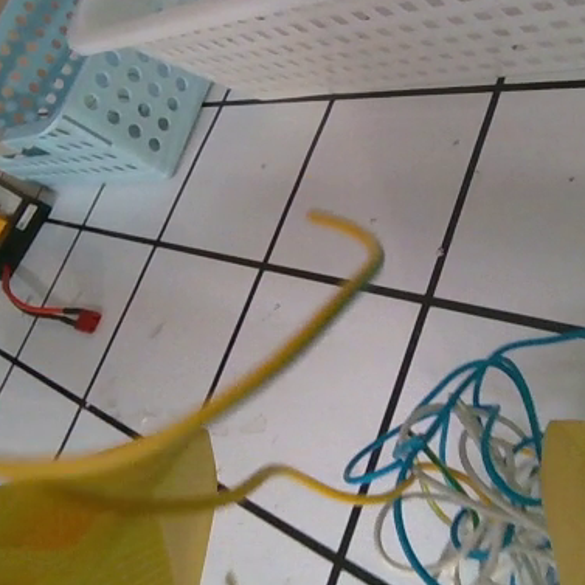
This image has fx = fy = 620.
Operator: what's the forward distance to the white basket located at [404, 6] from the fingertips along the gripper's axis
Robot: For the fingertips to be even with the white basket located at [404, 6], the arm must advance 0.150m.
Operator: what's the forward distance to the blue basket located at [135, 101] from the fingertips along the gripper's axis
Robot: For the fingertips to be even with the blue basket located at [135, 101], the arm must advance 0.293m.
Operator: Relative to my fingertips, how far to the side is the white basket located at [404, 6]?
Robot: The lateral move that lines the hand up with the white basket located at [404, 6] is 0.012m right.
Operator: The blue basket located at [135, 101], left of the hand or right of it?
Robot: For alignment with the blue basket located at [135, 101], the direction of travel is left.
